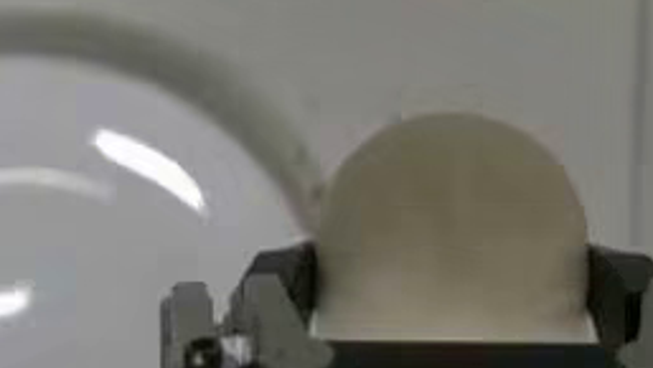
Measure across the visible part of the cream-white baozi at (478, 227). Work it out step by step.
True span: about 7.0 cm
Endpoints: (318, 227), (585, 227)
Span in pixels = 585 - 318 = 267 px
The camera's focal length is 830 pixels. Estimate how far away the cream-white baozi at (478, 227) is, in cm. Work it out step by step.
Distance = focal length * true span / span in pixels = 830 * 7.0 / 267 = 21.8 cm
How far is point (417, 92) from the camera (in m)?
0.466
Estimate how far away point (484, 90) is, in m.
0.475
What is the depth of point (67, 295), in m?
0.414
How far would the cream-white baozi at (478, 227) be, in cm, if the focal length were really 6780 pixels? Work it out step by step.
Distance = focal length * true span / span in pixels = 6780 * 7.0 / 267 = 177.8 cm
